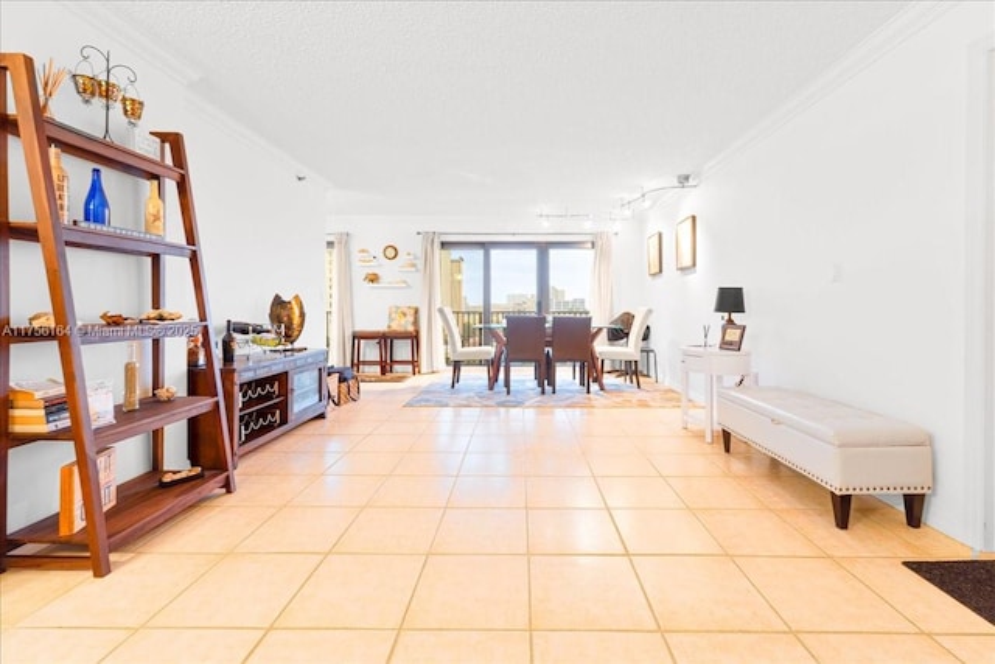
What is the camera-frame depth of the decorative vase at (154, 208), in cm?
239.1
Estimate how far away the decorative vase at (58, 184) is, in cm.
185.4
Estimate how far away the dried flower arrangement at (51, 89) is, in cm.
193.1
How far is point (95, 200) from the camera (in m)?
2.125
